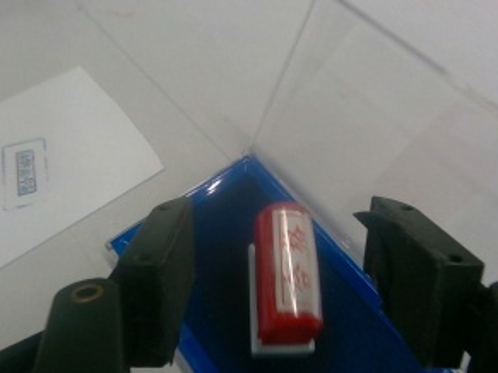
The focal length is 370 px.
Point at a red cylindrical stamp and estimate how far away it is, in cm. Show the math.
Pixel: (286, 266)
Edge pixels: (283, 202), (291, 342)
Size in the image = √((291 − 283)² + (342 − 202)²) = 140 px
True size ≈ 5.4 cm
Depth = focal length × true size ÷ size in the image = 370 × 5.4 ÷ 140 = 14.3 cm
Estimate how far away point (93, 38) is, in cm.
26.2
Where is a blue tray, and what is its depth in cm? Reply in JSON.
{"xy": [361, 372], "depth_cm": 14.7}
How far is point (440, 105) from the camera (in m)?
0.23
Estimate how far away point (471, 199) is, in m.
0.20
